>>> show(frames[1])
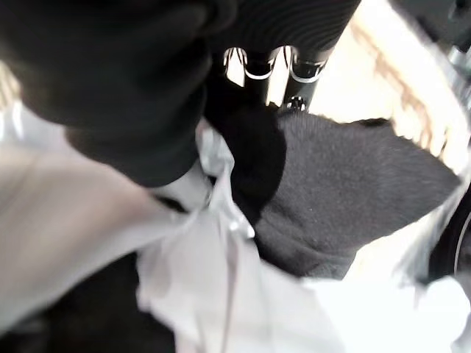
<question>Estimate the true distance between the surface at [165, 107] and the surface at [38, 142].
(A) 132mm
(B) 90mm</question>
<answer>(A) 132mm</answer>
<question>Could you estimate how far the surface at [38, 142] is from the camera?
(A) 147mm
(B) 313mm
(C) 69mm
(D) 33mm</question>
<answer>(A) 147mm</answer>
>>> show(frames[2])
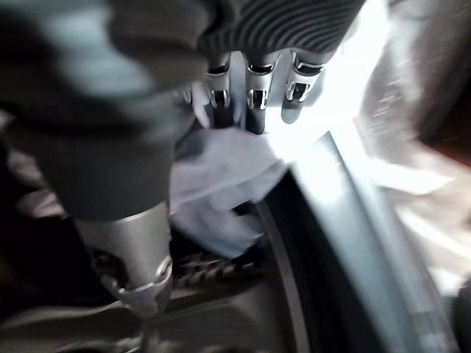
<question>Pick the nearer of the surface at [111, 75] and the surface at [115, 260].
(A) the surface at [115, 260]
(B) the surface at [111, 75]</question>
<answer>(B) the surface at [111, 75]</answer>
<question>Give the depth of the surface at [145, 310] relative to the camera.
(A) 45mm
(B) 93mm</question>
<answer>(B) 93mm</answer>
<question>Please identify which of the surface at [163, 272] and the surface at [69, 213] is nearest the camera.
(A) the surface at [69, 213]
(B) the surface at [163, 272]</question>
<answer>(A) the surface at [69, 213]</answer>
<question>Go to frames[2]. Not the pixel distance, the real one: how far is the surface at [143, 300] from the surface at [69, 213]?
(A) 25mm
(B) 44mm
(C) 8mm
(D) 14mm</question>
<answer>(B) 44mm</answer>
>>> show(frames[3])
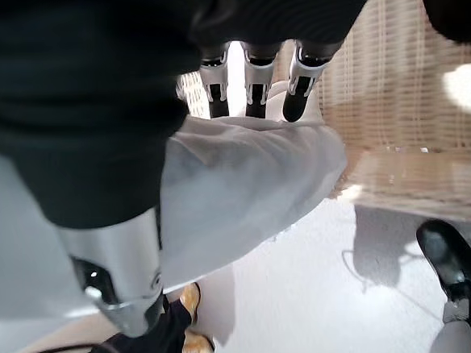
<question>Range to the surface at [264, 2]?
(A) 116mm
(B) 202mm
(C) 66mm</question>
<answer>(C) 66mm</answer>
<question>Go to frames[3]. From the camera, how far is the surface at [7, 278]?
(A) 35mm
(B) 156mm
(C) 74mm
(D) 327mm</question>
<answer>(C) 74mm</answer>
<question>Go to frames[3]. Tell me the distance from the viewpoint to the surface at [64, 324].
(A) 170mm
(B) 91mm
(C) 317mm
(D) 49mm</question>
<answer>(B) 91mm</answer>
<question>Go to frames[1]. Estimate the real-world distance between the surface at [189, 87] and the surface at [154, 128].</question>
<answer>16mm</answer>
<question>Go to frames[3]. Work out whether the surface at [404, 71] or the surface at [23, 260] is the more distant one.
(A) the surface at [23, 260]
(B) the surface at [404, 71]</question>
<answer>(B) the surface at [404, 71]</answer>
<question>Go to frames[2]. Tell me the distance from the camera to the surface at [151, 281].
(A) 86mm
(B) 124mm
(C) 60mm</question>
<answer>(A) 86mm</answer>
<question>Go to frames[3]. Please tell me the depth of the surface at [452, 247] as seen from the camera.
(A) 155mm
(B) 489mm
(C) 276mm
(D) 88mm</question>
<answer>(B) 489mm</answer>
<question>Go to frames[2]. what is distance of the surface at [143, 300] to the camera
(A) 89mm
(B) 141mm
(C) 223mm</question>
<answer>(A) 89mm</answer>
